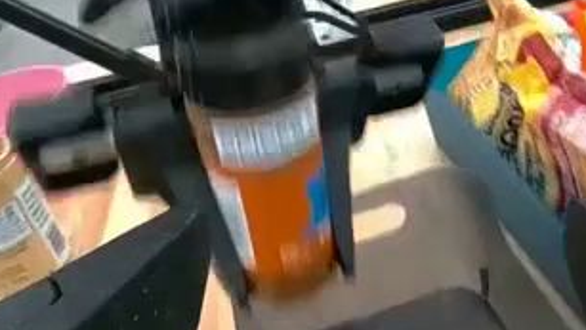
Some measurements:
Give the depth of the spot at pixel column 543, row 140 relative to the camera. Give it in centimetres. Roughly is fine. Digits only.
31

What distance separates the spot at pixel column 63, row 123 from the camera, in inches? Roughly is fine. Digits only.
9

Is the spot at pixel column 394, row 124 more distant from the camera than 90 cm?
No.

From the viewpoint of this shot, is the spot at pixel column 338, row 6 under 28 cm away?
No.

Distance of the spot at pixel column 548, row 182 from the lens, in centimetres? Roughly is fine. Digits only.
32

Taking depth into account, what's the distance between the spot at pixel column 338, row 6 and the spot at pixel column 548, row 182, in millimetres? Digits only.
411

